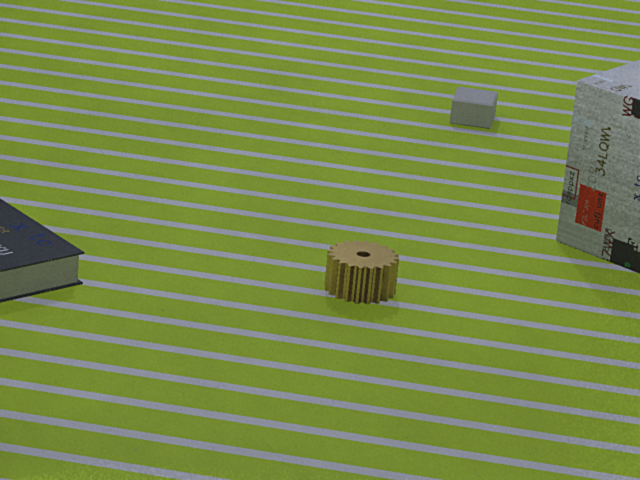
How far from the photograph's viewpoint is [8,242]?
3.748 ft

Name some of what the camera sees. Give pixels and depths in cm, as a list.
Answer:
- gear (361, 272): 114.6 cm

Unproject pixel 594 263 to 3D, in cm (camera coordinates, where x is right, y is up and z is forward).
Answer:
(14.1, -1.2, 122.5)

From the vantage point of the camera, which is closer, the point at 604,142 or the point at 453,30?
the point at 604,142

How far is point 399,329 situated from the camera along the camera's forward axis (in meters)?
1.129

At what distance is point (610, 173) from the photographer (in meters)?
1.213

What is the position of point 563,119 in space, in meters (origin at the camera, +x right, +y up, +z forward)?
(0.146, 0.072, 1.428)

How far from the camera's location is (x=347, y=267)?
114.9 centimetres

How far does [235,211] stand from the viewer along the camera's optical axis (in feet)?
4.095

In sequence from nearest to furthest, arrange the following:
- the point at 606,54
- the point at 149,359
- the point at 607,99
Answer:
the point at 149,359 < the point at 607,99 < the point at 606,54

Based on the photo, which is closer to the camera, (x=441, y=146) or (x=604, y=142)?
(x=604, y=142)

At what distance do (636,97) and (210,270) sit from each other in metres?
0.230

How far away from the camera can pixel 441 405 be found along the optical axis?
3.471 ft

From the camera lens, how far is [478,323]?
1143 mm

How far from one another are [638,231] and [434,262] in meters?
0.105

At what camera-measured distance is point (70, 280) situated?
1142 millimetres

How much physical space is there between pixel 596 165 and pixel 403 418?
23.4cm

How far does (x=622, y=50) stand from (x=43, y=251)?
55.6 cm
